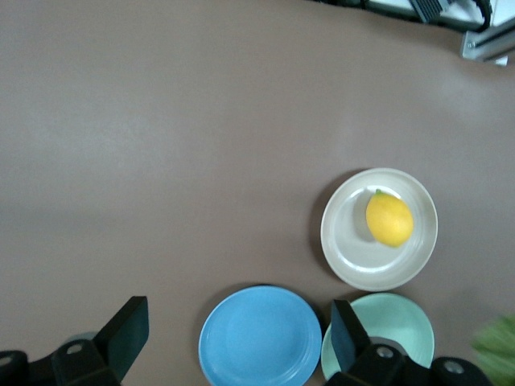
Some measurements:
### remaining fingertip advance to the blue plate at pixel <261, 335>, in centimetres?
33.1 cm

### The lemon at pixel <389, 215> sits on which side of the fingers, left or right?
right

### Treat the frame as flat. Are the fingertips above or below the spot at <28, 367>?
above

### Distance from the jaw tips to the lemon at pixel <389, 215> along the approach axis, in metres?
0.294 m

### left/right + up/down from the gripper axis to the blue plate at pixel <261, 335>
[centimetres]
right 1.3 cm; down 19.7 cm

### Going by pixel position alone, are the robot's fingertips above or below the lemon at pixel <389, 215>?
below

